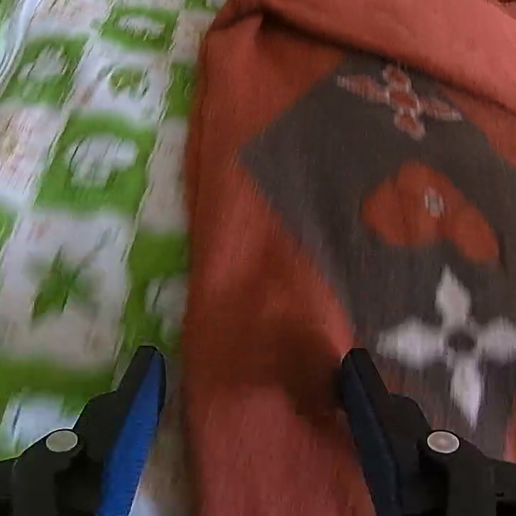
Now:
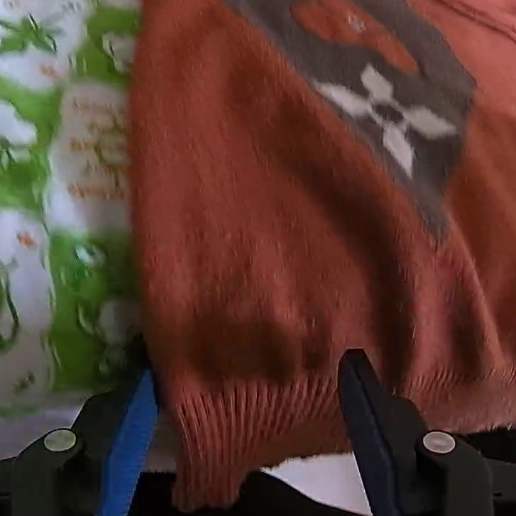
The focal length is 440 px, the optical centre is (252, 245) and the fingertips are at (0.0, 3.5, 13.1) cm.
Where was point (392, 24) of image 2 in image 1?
[472, 187]
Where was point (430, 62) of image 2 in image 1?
[511, 235]
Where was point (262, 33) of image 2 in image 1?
[327, 278]
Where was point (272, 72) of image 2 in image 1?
[336, 338]
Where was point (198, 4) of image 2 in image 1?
[253, 239]
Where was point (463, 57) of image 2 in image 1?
out of view
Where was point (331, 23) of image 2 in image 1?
[406, 217]
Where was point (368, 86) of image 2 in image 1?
[442, 307]
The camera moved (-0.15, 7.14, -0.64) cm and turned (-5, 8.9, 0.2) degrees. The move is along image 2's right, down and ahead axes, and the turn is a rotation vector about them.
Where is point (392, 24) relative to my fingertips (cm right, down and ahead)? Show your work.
In image 1: (472, 187)
Lens distortion: too large to triangulate
Estimated depth ≈ 20.3 cm
Right of the camera ≈ 7.4 cm
Down from the camera ≈ -11.7 cm
Offset = (right, down, depth) − fingertips = (7.4, -11.7, 20.3) − (0.0, 3.5, 13.1) = (7.4, -15.2, 7.2) cm
Is that point where the fingertips would close? no
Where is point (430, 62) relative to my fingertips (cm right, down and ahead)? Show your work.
In image 1: (511, 235)
Lens distortion: too large to triangulate
Estimated depth ≈ 19.9 cm
Right of the camera ≈ 9.1 cm
Down from the camera ≈ -9.4 cm
Offset = (right, down, depth) − fingertips = (9.1, -9.4, 19.9) − (0.0, 3.5, 13.1) = (9.1, -12.9, 6.8) cm
Is that point where the fingertips would close? no
